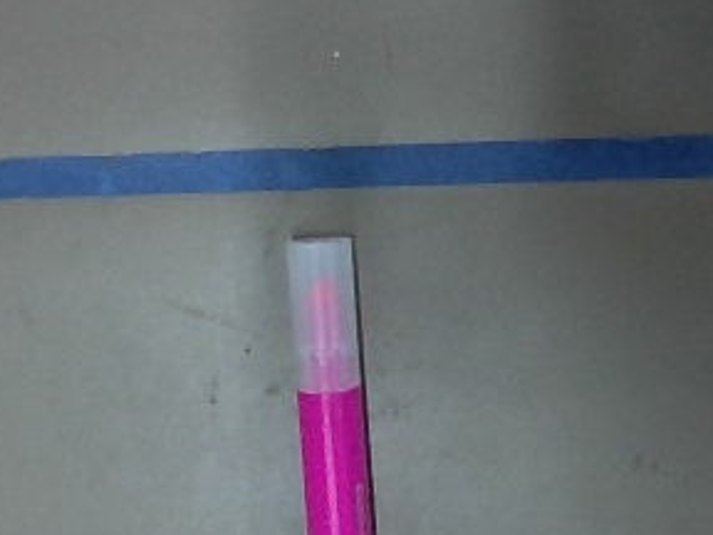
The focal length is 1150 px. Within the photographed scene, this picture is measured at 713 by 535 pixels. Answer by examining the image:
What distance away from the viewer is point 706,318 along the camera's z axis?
26.9 cm

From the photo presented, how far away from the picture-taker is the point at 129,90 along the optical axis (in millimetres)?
276

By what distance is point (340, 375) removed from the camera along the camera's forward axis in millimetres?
269

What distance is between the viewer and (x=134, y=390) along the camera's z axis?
0.934 ft

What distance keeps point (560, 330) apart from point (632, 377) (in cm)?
2.1

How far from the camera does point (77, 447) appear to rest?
0.288m

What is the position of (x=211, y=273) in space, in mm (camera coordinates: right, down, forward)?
(-35, 2, 279)

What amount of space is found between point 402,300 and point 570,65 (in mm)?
68

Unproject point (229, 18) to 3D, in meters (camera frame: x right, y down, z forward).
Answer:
(-0.030, -0.058, 0.271)

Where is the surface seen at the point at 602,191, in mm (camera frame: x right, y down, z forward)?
(58, -18, 268)

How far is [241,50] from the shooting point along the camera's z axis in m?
0.272

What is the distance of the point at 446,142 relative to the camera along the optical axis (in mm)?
270

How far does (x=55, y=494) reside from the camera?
0.290 meters

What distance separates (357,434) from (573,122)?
0.089 meters

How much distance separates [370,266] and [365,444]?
43mm

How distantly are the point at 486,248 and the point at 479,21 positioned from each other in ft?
0.174

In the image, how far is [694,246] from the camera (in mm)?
267
